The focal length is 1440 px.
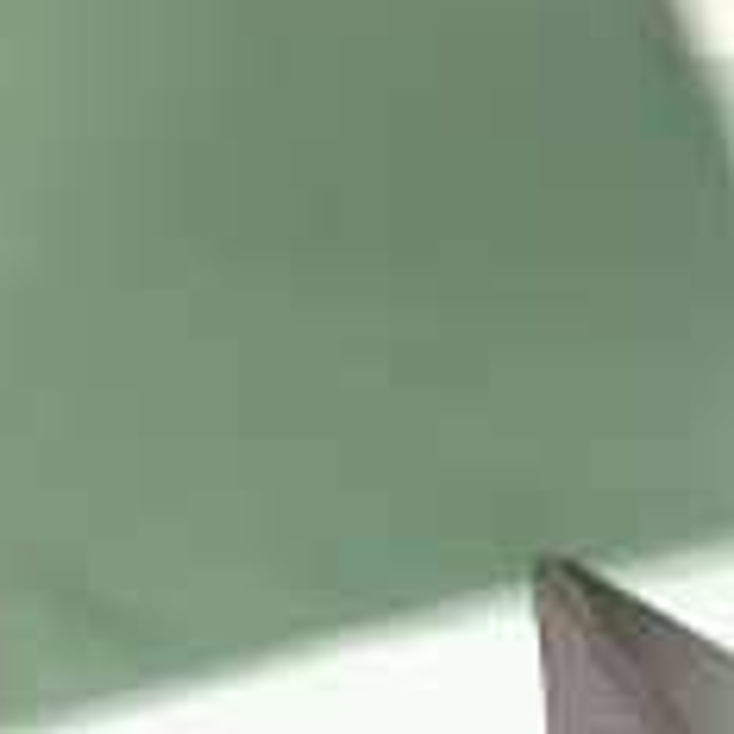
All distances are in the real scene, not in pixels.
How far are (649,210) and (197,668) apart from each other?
0.155 meters

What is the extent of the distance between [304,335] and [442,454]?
38 mm

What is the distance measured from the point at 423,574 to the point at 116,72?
0.125 metres

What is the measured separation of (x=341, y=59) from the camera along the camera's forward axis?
273 millimetres

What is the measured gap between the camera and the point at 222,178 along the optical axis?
296 millimetres

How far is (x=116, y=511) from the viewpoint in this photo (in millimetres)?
330

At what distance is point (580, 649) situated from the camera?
0.179m

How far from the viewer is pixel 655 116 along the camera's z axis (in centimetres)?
24.2

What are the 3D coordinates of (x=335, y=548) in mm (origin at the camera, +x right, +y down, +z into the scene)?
(-7, 38, 303)

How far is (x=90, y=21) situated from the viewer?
0.308 metres

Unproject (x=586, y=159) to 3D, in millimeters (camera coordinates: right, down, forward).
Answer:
(38, -36, 251)

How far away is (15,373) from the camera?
1.108 feet

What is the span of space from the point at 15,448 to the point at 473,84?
14.9cm

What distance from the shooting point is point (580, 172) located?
252 millimetres

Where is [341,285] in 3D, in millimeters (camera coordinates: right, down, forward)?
(-5, -16, 286)

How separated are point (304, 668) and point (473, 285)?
3.96 inches

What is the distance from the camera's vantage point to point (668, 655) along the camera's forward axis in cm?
16.3

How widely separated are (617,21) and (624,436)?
7.2 centimetres
